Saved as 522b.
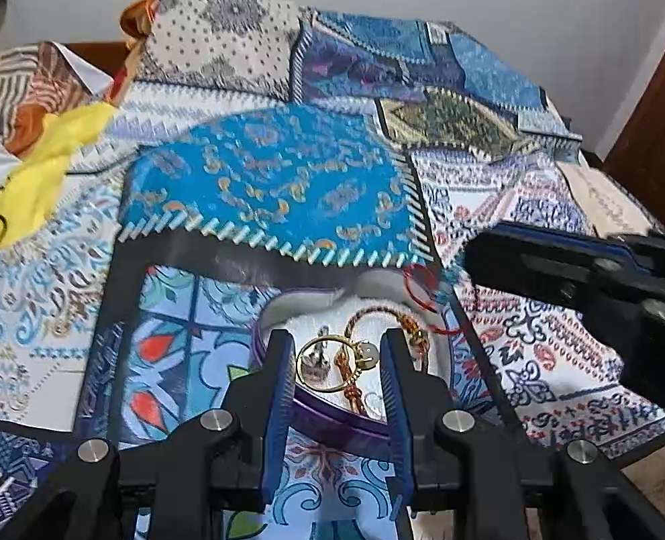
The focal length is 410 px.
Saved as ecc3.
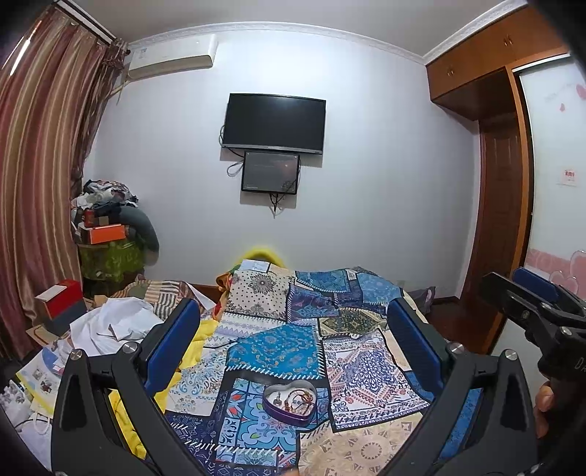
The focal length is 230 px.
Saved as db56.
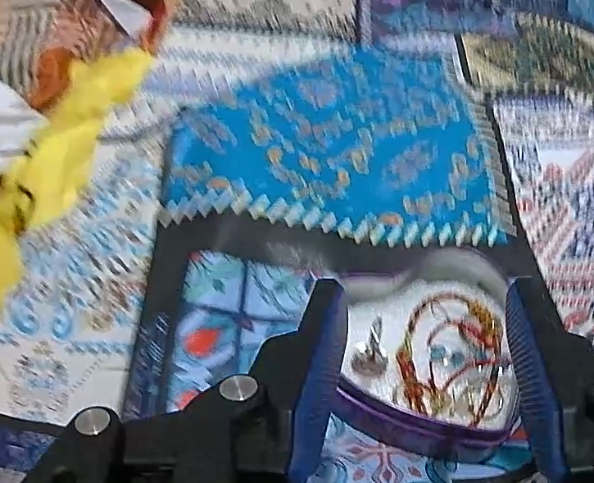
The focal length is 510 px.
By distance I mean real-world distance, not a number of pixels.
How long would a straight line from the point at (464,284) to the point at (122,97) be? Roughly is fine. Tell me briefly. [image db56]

About 39 cm.

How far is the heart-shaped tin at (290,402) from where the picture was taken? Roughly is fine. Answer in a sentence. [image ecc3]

The depth is 32 cm.

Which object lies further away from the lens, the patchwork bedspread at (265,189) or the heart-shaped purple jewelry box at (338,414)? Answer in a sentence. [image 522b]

It would be the patchwork bedspread.

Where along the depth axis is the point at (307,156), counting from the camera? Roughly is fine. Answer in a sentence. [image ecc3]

I'd estimate 161 cm.

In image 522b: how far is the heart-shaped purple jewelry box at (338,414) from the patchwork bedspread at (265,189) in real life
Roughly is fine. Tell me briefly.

Best guess: 18 cm.

